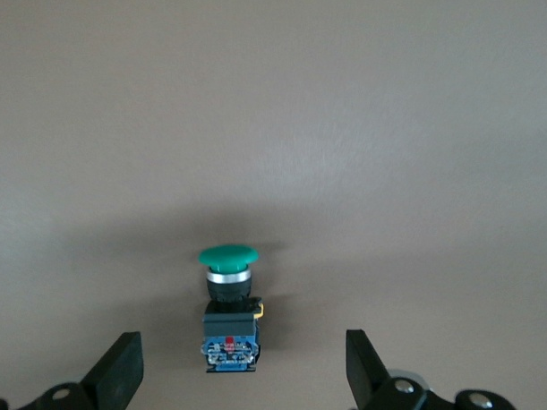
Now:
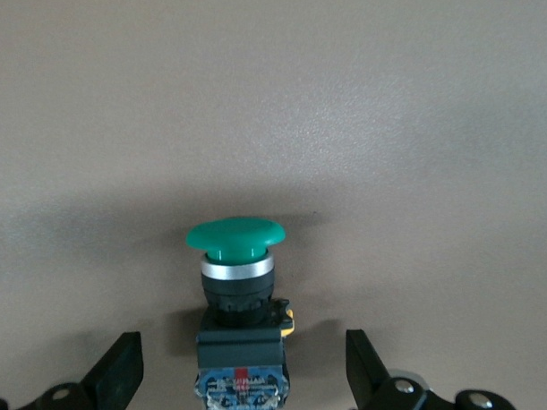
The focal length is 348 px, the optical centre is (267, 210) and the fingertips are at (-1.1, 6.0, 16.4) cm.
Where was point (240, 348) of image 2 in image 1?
[229, 325]
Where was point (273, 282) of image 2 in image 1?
[250, 285]
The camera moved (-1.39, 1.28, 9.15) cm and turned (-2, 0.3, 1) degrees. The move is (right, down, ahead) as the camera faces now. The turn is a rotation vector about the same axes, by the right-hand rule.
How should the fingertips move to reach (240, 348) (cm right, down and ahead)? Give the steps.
Same point in image 1: (229, 325)
Lens distortion: small
Corrected for the turn = (229, 325) rotated by (2, -0.3, -1) degrees = (229, 312)
Disparity in y = 312 - 348 = -36 px
Pixels from centre = 312 - 210 = 102 px
Depth = (focal length * move down - pixels from centre * move ahead) / disparity = (348 * 1.28 - 102 * 9.15) / (-36) = (445.44 - 933.3) / (-36) = -487.86 / (-36) = 13.6 cm
Right of the camera = (x - centre x) * depth / focal length = (240 - 267) * 13.6 / 348 = -1.1 cm
Down from the camera = (y - centre y) * depth / focal length = (348 - 210) * 13.6 / 348 = 5.4 cm
From the fingertips = (right, down, depth) - fingertips = (-1.1, 5.4, 13.6) - (-1.1, 6.0, 16.4) = (0.0, -0.6, -2.8) cm
Is that point where the fingertips would close? maybe
